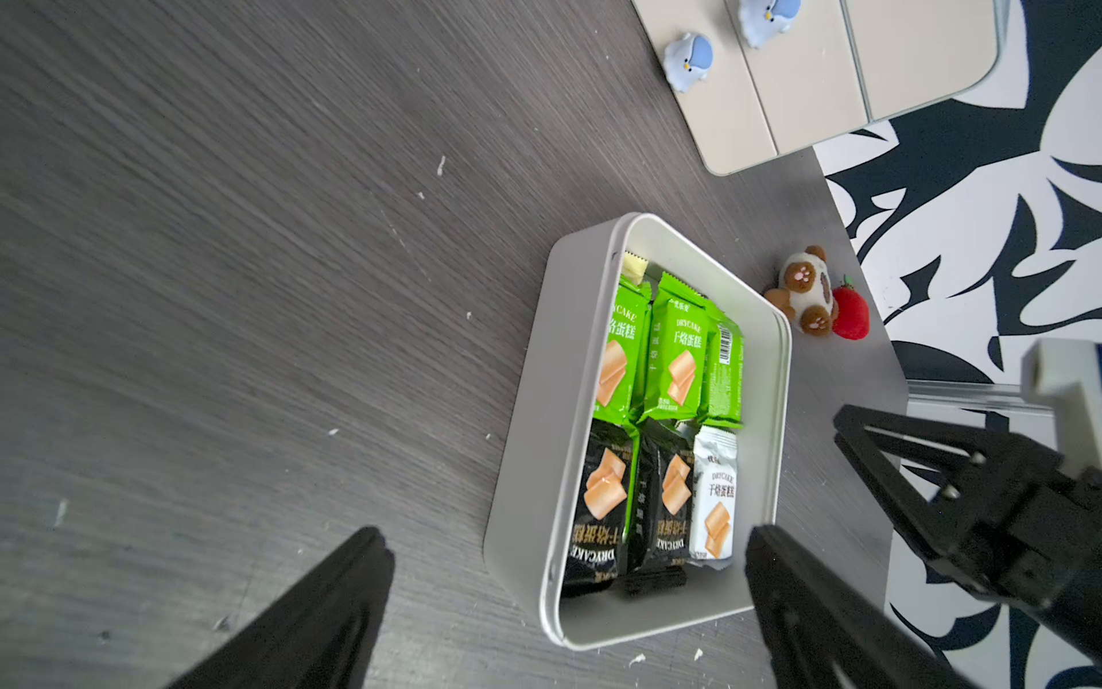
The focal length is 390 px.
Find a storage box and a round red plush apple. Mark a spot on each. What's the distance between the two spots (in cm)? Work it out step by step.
Storage box: pixel (526, 544), depth ≈ 16.4 cm
Round red plush apple: pixel (851, 324), depth ≈ 46.8 cm
Gap in the image plane ≈ 38.4 cm
Depth gap = 46.8 - 16.4 = 30.4 cm
Straight-line distance = √(gap in the image plane² + depth gap²) = √(38.4² + 30.4²) = 49.0 cm
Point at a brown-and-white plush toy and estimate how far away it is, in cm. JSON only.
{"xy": [801, 297], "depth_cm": 37.4}
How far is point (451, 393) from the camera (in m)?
0.184
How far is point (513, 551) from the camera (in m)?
0.169
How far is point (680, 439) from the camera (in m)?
0.241
